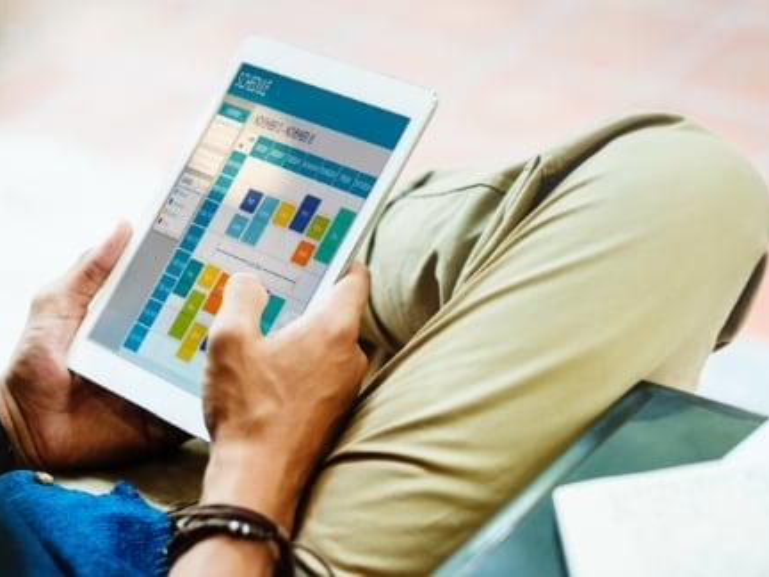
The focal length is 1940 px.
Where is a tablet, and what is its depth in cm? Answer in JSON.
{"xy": [250, 216], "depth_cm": 102.2}
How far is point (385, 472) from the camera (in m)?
0.91
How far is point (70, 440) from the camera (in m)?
1.03
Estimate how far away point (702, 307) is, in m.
0.95
